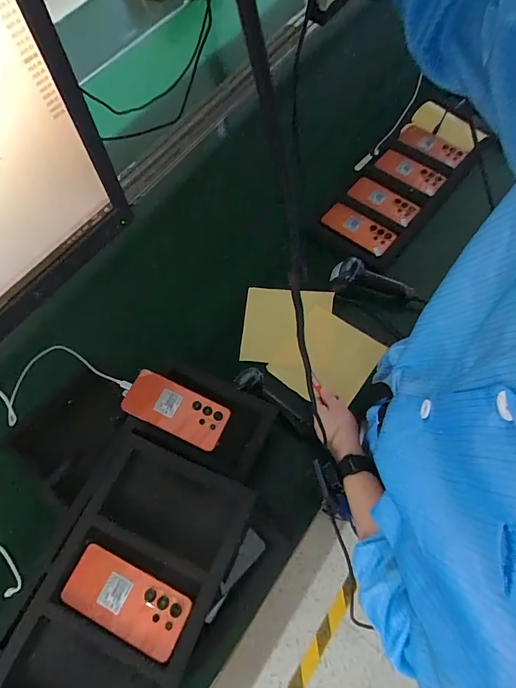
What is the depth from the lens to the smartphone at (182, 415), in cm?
66.4
